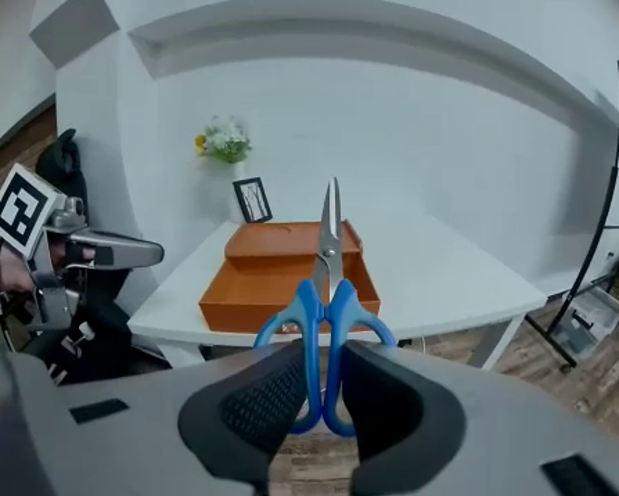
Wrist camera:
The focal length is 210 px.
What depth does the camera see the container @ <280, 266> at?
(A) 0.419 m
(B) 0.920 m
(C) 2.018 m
A
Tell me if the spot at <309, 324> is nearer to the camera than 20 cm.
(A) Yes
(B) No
A
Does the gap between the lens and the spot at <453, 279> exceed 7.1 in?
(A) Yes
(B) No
A
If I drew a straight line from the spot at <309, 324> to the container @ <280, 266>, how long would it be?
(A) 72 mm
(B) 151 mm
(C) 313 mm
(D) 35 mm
C
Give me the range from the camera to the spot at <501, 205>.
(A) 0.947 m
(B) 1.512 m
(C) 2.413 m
A
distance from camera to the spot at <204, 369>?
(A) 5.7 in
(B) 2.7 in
B
